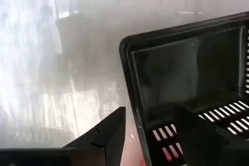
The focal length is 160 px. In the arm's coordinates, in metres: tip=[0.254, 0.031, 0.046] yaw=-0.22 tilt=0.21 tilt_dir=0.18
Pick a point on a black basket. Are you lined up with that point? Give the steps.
Black basket: pixel (204, 84)
Spot straight below the gripper: (139, 93)
Offset right in the picture ≈ 0.072 m
Offset up in the picture ≈ 0.005 m
Picture right, in the arm's axes = (cos(yaw), sin(yaw)) = (cos(-0.22), sin(-0.22)) = (0.976, -0.218)
Picture up, in the arm's axes = (-sin(yaw), cos(yaw)) = (0.218, 0.976)
Move = offset right × picture right + offset up × picture up = 0.072 × (0.976, -0.218) + 0.005 × (0.218, 0.976) = (0.071, -0.011) m
New position = tip + move = (0.254, 0.031) + (0.071, -0.011) = (0.325, 0.020) m
Distance to move = √(0.071² + (-0.011)²) = 0.072 m
Lined up (within 0.02 m)? 0.072 ≥ 0.02, so no
